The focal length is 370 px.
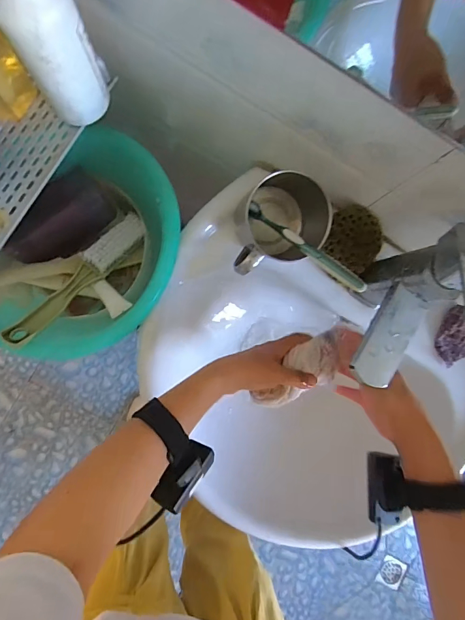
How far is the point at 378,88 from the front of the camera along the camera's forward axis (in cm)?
53.1

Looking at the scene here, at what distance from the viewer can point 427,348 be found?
1.677 ft

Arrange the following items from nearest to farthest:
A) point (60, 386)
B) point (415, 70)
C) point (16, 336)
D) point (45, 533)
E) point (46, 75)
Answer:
point (45, 533) < point (46, 75) < point (16, 336) < point (415, 70) < point (60, 386)

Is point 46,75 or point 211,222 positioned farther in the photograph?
point 211,222

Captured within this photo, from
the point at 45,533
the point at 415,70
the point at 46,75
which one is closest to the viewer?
the point at 45,533

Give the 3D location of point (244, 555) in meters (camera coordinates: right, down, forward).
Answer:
(0.021, 0.421, 0.637)

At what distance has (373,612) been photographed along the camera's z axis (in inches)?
47.61

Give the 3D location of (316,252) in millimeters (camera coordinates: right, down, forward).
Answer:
(89, -60, 393)

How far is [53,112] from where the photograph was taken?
0.419 metres

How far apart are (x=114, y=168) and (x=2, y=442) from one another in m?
1.019

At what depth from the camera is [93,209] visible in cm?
48.6

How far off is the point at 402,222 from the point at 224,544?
647mm

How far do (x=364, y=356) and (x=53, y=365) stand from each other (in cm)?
101.8

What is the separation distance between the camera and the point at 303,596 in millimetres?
1228

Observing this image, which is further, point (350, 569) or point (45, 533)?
point (350, 569)

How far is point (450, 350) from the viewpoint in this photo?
511mm

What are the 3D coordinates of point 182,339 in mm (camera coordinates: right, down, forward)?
(-67, 39, 498)

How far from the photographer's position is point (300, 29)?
51.6 centimetres

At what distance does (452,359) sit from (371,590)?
113.8 cm

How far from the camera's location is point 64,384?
3.741 ft

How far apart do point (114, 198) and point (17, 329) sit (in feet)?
0.665

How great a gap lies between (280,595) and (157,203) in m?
1.332

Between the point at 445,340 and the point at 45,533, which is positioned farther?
the point at 445,340
